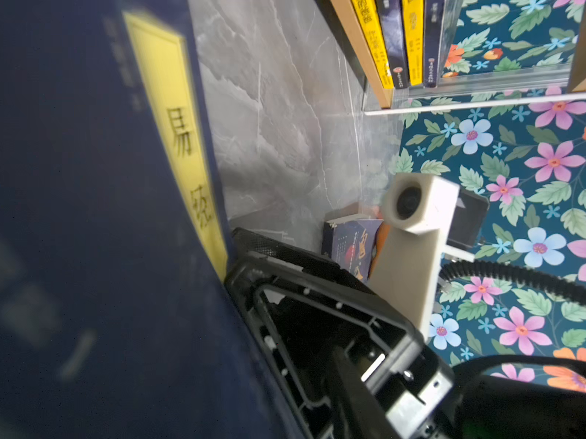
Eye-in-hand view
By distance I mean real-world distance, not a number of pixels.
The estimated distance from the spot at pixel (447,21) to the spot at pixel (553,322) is 28.7 inches.
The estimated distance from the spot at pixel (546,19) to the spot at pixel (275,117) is 25.5 inches.
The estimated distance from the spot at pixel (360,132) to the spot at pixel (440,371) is 11.9 inches.
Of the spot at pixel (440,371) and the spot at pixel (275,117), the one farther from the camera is the spot at pixel (275,117).
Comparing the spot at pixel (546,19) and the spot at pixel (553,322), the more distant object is the spot at pixel (553,322).
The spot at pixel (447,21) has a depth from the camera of 7.3 inches.
